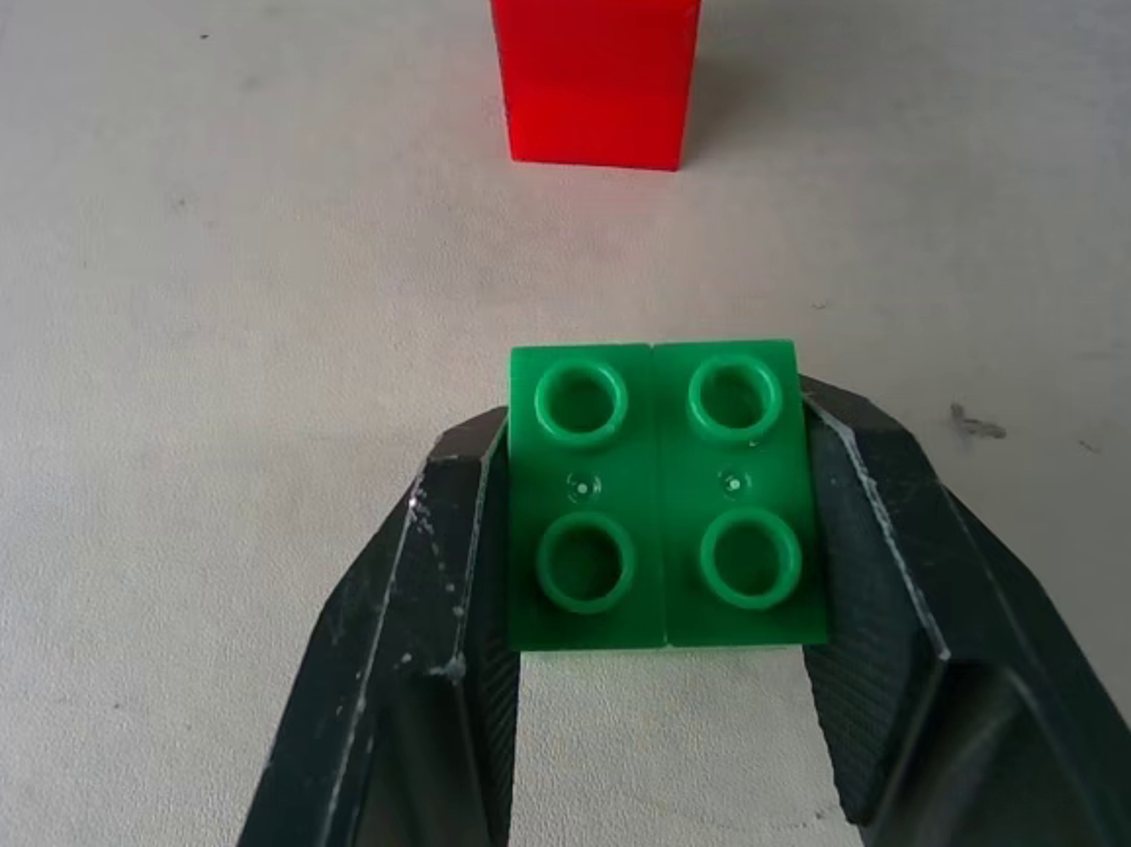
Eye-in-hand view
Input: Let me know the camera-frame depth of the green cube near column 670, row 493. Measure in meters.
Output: Roughly 0.083 m.
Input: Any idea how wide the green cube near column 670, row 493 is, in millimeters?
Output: Roughly 32 mm.
